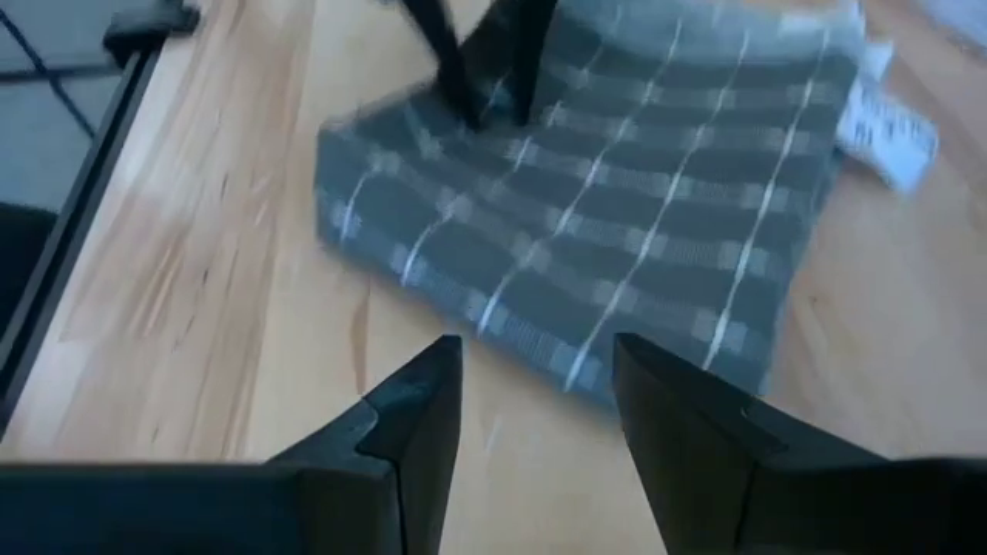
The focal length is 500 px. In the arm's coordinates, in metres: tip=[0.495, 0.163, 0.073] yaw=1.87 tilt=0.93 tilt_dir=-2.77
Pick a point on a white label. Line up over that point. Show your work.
White label: at (885, 131)
Spot straight below the gripper: (544, 452)
Offset right in the image ≈ 0.165 m
Offset up in the image ≈ 0.137 m
Image right, in the arm's axes = (cos(yaw), sin(yaw)) = (cos(1.87), sin(1.87)) = (-0.295, 0.956)
Image up, in the arm's axes = (-sin(yaw), cos(yaw)) = (-0.956, -0.295)
Move = offset right * image right + offset up * image up = 0.165 * (-0.295, 0.956) + 0.137 * (-0.956, -0.295) = (-0.180, 0.117) m
New position = tip + move = (0.495, 0.163) + (-0.180, 0.117) = (0.315, 0.280) m
Distance to move = sqrt((-0.180)^2 + 0.117^2) = 0.215 m
Already lined up (within 0.02 m)? 0.215 >= 0.02, so no
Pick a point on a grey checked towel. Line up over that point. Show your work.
Grey checked towel: at (619, 201)
Spot straight below the gripper: (544, 452)
Offset right in the image ≈ 0.038 m
Offset up in the image ≈ 0.101 m
Image right, in the arm's axes = (cos(yaw), sin(yaw)) = (cos(1.87), sin(1.87)) = (-0.295, 0.956)
Image up, in the arm's axes = (-sin(yaw), cos(yaw)) = (-0.956, -0.295)
Move = offset right * image right + offset up * image up = 0.038 * (-0.295, 0.956) + 0.101 * (-0.956, -0.295) = (-0.108, 0.007) m
New position = tip + move = (0.495, 0.163) + (-0.108, 0.007) = (0.387, 0.170) m
Distance to move = sqrt((-0.108)^2 + 0.007^2) = 0.108 m
Already lined up (within 0.02 m)? 0.108 >= 0.02, so no
